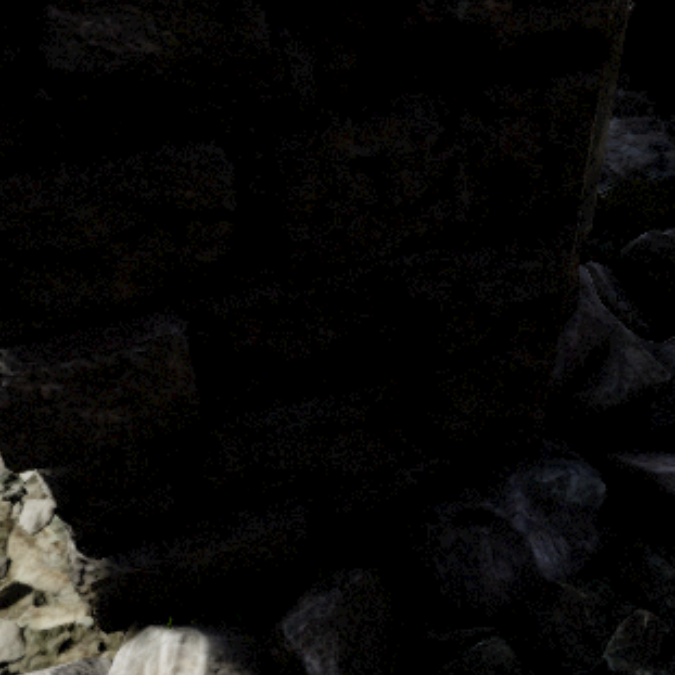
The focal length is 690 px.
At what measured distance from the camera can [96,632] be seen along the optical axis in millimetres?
2134

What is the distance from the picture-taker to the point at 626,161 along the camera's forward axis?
19.1ft

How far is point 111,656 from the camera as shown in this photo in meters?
2.06

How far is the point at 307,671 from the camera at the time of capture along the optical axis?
1535mm

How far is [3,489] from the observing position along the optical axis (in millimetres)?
2774

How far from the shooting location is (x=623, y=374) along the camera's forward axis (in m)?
2.26

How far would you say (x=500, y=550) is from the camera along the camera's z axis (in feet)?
6.00
